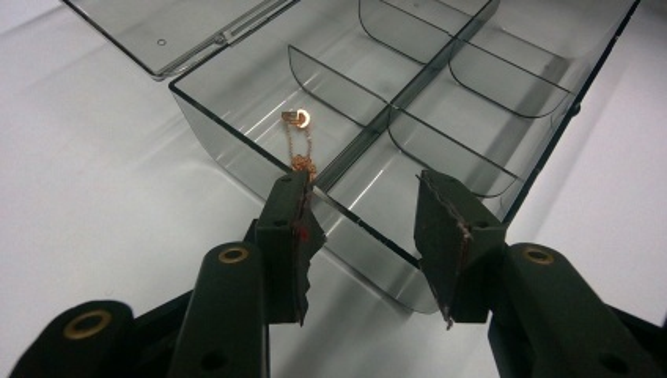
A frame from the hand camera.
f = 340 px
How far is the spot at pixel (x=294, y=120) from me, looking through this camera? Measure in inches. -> I'd say 6.7 inches.
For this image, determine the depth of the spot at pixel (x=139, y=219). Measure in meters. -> Its depth is about 0.147 meters.
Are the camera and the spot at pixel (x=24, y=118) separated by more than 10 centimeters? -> Yes.
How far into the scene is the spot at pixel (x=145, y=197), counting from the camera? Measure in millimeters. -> 152 millimeters.
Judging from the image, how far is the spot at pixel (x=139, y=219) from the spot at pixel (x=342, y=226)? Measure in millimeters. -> About 96 millimeters.
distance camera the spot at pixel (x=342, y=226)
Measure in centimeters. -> I'd estimate 10.7 centimeters.
